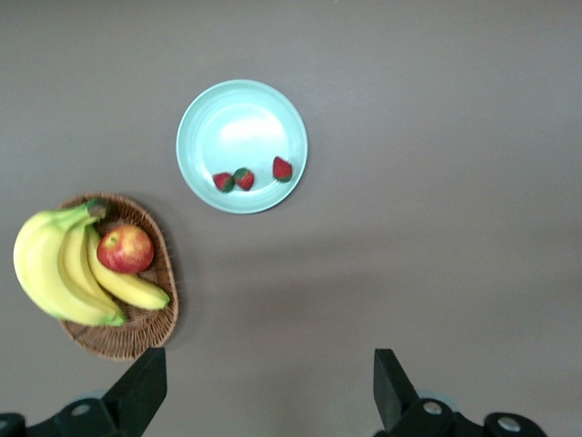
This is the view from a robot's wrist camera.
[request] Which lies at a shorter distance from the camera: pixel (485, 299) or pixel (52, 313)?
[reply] Pixel (52, 313).
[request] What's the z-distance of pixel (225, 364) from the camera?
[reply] 24.2 in.
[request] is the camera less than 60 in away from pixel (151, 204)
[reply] Yes.
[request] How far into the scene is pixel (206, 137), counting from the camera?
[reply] 21.5 in.
